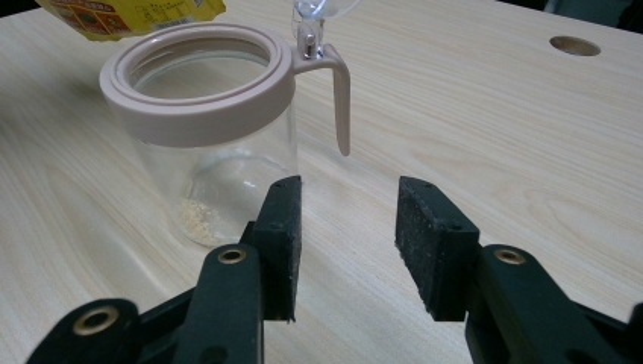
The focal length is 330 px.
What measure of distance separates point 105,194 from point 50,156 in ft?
0.213

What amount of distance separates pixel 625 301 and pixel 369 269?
0.428ft

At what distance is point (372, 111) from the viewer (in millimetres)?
273

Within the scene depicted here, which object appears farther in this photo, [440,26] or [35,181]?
[440,26]

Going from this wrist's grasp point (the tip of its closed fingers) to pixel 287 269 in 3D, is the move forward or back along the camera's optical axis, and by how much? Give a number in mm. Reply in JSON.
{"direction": "back", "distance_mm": 37}

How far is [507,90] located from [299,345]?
11.09 inches

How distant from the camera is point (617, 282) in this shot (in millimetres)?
174

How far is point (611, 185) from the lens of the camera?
0.221m

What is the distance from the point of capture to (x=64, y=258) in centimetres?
17.9

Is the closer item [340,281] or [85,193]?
[340,281]

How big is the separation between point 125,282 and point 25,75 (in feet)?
0.883

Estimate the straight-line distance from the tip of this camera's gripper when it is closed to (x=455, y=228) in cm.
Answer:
4.4

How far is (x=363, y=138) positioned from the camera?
0.250 meters

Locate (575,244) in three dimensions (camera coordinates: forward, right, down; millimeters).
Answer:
(188, 148, 36)

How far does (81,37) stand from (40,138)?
0.593ft

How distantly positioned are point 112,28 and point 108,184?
10.8 cm

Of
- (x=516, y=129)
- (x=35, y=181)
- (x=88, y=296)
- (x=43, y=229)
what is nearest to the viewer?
(x=88, y=296)

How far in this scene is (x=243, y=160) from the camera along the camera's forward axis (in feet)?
0.453

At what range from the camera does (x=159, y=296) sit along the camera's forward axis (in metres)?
0.166

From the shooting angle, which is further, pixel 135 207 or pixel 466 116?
pixel 466 116

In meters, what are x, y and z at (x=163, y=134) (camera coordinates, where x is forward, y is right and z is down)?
(0.119, -0.057, -0.018)

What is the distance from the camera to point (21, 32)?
365mm

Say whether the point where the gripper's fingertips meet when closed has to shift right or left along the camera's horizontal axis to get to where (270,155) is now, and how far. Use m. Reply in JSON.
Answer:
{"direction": "left", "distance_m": 0.031}

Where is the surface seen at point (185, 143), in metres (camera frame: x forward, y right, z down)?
(0.121, -0.050, -0.015)

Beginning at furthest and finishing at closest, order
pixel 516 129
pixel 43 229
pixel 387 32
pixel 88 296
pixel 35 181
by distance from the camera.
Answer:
pixel 387 32, pixel 516 129, pixel 35 181, pixel 43 229, pixel 88 296

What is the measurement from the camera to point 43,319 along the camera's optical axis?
0.518 ft

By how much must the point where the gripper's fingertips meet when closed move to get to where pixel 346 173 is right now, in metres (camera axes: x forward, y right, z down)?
(0.113, 0.009, -0.015)
